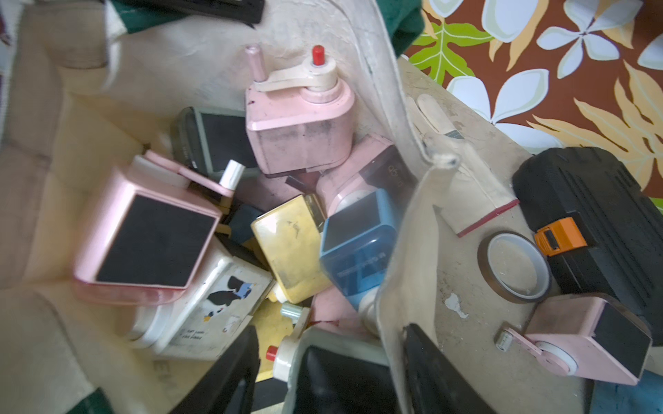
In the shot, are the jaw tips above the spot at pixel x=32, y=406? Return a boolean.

true

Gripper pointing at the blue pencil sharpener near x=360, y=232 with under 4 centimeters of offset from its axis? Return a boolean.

true

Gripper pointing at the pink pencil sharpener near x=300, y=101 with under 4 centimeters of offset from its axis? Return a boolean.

false

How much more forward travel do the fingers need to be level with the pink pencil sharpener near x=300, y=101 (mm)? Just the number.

125

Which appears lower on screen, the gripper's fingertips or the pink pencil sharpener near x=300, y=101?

the gripper's fingertips

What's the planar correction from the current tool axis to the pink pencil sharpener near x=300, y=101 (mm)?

left by 24, up by 76

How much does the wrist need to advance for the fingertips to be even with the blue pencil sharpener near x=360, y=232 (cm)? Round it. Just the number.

7

